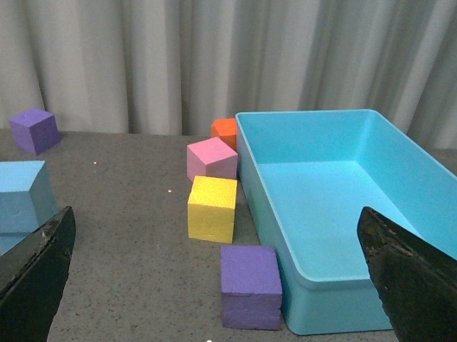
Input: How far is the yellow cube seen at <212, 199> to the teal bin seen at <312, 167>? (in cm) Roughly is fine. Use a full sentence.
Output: The straight-line distance between the yellow cube seen at <212, 199> and the teal bin seen at <312, 167> is 26 cm.
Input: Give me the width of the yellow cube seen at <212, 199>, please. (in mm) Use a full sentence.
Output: A gripper closing on the yellow cube seen at <212, 199> needs an opening of about 58 mm.
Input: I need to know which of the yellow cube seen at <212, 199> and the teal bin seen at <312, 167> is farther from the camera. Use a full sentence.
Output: Ranking the yellow cube seen at <212, 199> and the teal bin seen at <312, 167> by depth, the farther comes out as the teal bin.
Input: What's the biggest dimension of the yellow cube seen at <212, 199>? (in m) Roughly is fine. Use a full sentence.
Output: The span of the yellow cube seen at <212, 199> along its longest direction is 0.08 m.
